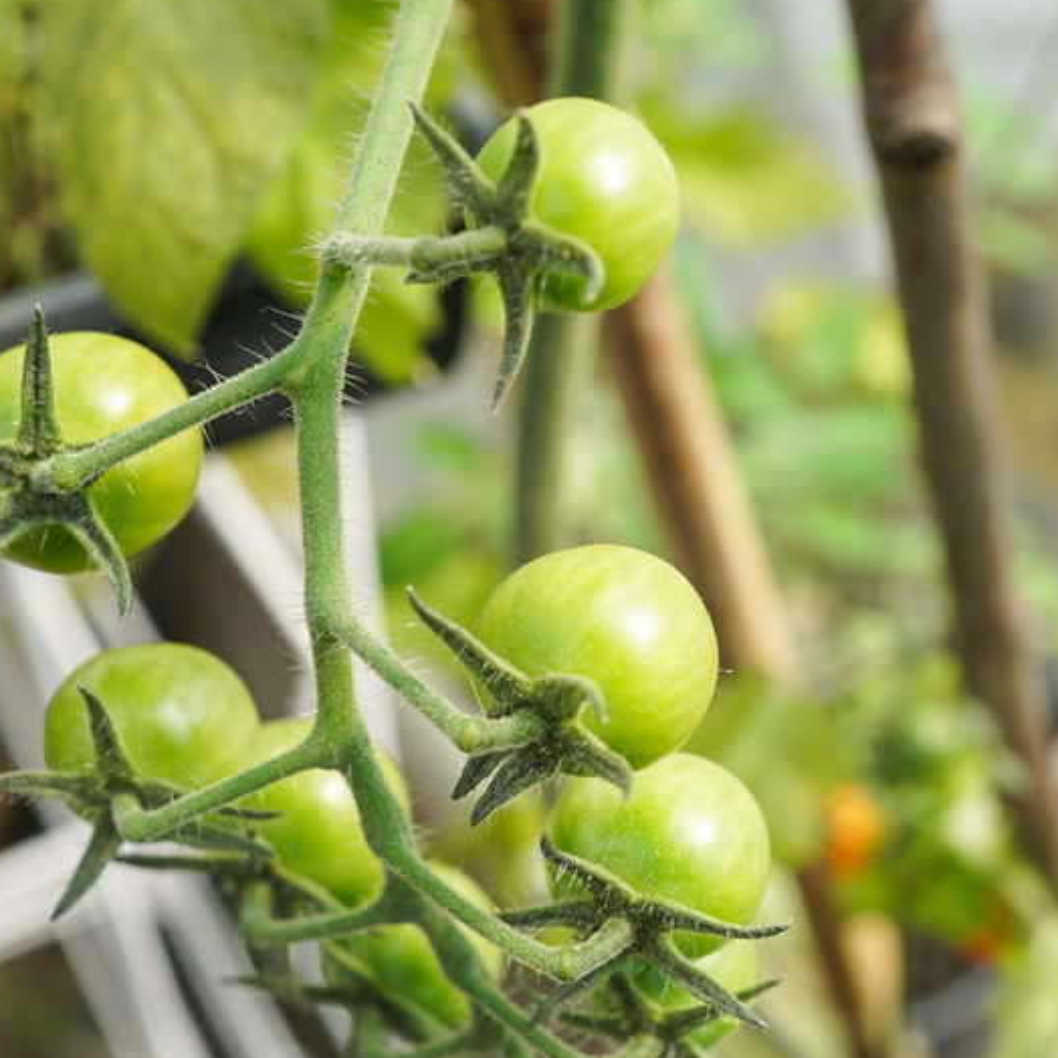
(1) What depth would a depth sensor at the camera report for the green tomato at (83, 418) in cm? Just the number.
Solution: 22.3
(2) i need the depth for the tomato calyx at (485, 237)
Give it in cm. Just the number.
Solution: 19.7
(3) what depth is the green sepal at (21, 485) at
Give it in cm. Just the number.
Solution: 20.0
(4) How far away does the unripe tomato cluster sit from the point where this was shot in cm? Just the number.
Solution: 22.1
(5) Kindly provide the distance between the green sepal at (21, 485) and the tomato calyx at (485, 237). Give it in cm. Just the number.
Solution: 5.0
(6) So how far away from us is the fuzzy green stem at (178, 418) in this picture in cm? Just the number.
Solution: 19.5
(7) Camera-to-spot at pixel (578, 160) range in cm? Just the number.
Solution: 20.6
